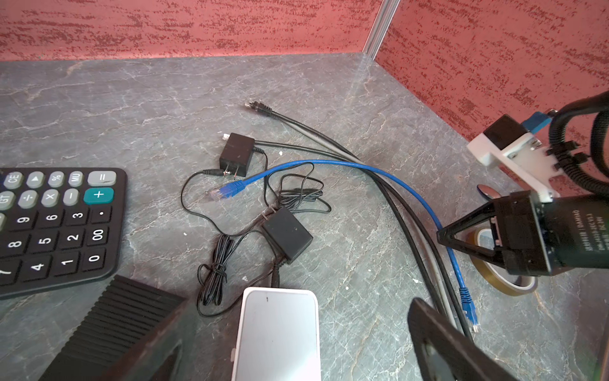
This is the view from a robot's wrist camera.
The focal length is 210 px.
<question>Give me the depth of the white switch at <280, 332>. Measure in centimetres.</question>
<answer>18.3 centimetres</answer>
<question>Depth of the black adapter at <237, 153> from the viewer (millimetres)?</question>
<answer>283 millimetres</answer>
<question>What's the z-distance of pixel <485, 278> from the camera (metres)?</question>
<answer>0.294 metres</answer>
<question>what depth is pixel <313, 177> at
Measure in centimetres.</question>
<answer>32.6 centimetres</answer>
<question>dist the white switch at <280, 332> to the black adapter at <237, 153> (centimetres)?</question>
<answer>19.8 centimetres</answer>
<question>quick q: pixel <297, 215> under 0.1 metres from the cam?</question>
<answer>No</answer>
